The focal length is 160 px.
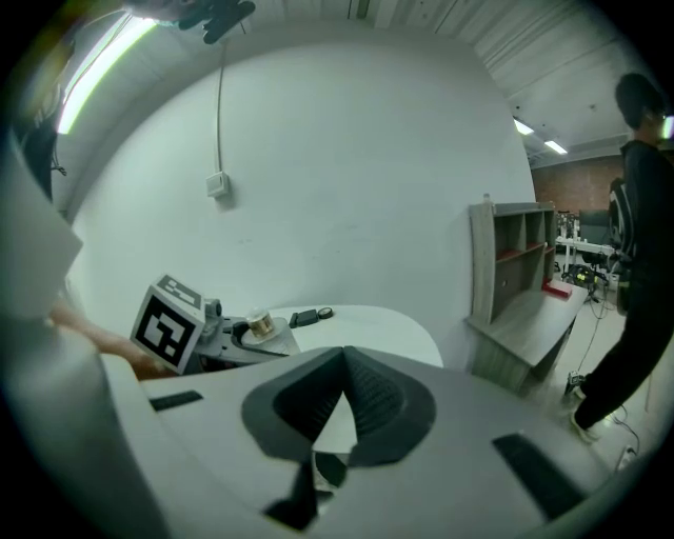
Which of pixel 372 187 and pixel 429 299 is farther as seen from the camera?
pixel 429 299

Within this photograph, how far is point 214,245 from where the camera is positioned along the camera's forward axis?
1.999ft

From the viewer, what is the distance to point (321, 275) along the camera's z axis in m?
0.670

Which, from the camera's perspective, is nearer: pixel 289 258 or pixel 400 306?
pixel 289 258

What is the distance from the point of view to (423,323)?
755mm

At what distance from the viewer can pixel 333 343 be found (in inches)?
14.71

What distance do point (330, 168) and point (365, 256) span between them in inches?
15.52

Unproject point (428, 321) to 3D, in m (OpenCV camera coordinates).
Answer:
(0.466, 0.285, 0.756)

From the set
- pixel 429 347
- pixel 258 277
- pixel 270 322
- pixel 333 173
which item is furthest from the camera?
pixel 258 277

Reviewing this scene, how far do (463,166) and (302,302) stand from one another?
105.2cm

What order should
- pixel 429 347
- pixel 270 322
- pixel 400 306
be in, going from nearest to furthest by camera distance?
pixel 270 322
pixel 429 347
pixel 400 306

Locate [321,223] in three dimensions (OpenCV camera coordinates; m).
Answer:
(-0.074, -0.179, 0.630)

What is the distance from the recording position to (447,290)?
2.392 feet

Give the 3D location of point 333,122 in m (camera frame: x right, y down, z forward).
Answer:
(-0.029, -0.628, 0.545)

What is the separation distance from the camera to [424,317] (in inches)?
29.48

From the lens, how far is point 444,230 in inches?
26.32

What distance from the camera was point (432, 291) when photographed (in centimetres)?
72.3

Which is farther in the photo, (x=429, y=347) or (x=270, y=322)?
(x=429, y=347)

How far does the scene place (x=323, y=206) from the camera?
617 millimetres

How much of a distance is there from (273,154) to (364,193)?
42.3 cm

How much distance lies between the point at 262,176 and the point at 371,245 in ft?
1.788

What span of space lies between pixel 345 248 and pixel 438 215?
0.466m

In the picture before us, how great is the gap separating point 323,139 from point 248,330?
72.7 cm
